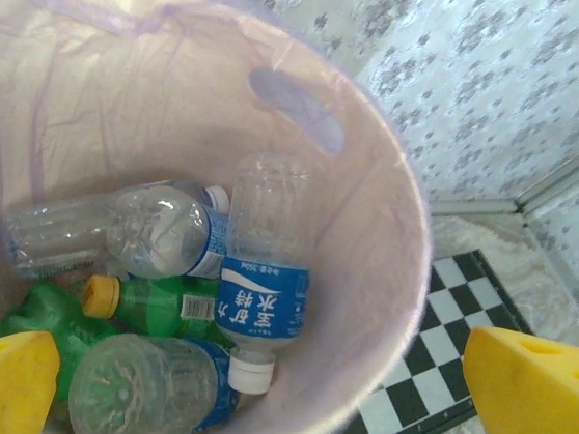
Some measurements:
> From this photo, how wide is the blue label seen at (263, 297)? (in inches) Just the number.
2.3
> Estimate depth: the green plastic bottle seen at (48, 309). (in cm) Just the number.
27.7
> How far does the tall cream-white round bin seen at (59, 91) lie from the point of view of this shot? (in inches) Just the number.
10.8
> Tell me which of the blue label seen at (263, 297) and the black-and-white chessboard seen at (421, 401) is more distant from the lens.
black-and-white chessboard
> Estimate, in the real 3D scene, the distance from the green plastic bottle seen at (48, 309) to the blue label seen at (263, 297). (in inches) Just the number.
5.8
